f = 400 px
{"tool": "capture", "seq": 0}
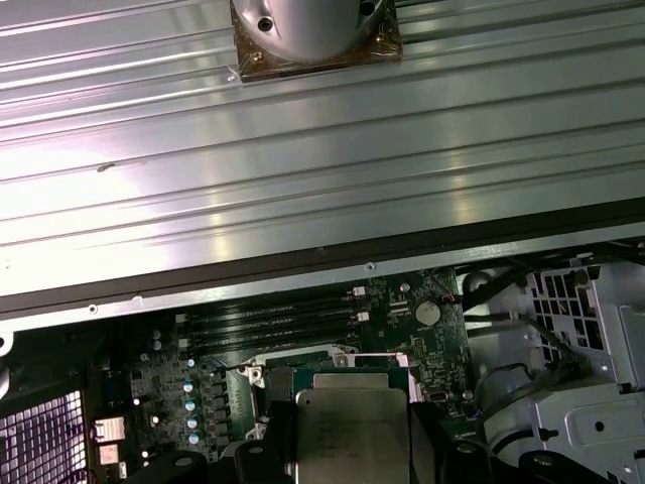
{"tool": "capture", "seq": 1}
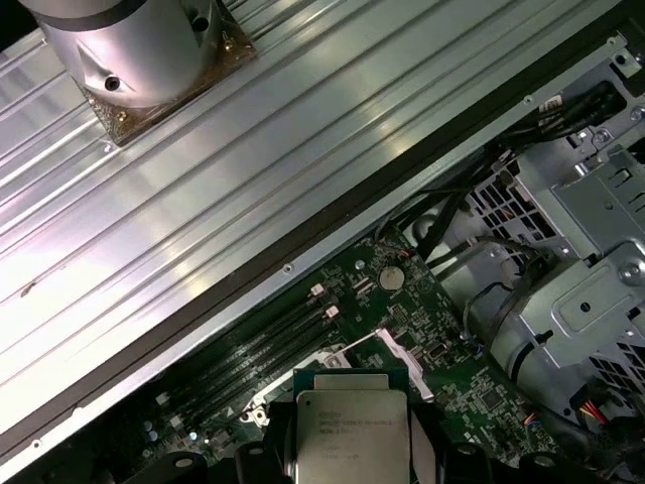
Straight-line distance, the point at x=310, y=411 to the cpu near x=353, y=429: 17 mm.
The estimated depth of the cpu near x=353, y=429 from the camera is 149 mm.
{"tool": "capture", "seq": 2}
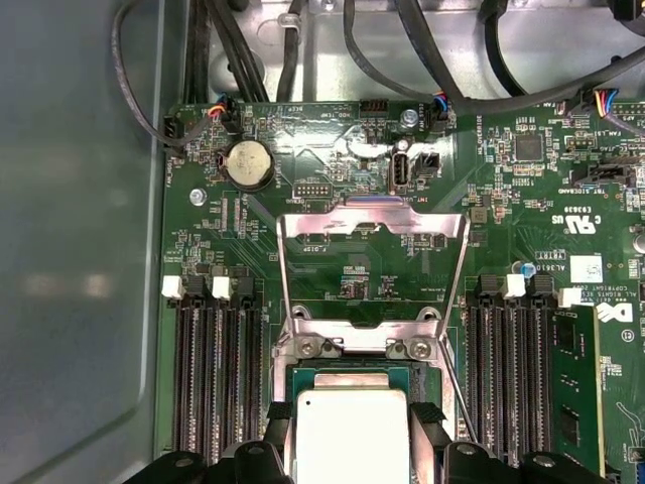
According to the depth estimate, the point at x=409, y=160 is 164 mm from the camera.
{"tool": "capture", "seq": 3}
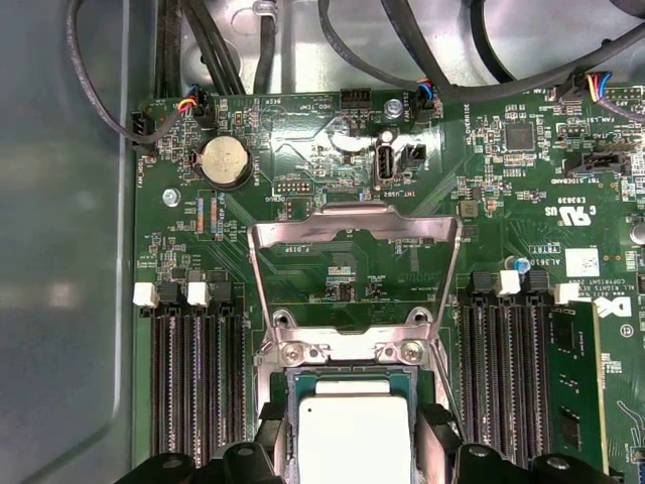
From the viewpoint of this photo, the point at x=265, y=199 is 167 mm away.
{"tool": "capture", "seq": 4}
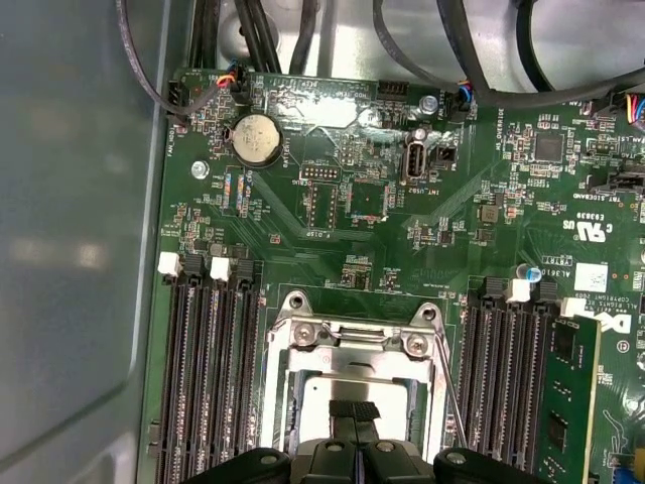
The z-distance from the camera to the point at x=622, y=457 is 165 mm.
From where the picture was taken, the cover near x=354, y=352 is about 162 mm away.
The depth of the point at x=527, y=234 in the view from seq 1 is 285 mm.
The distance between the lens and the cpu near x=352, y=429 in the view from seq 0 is 149 mm.
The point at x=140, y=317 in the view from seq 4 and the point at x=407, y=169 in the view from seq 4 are 125 mm apart.
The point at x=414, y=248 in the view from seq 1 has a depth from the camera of 343 mm.
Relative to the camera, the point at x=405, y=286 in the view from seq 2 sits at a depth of 172 mm.
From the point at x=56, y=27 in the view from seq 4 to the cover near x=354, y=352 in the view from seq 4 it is 144 mm.
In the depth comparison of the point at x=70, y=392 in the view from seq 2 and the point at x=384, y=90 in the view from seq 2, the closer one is the point at x=70, y=392 in the view from seq 2.
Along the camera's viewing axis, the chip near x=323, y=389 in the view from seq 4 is 160 mm out.
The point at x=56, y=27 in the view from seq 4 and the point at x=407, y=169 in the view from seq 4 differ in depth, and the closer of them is the point at x=56, y=27 in the view from seq 4.
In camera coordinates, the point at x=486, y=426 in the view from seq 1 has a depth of 311 mm.
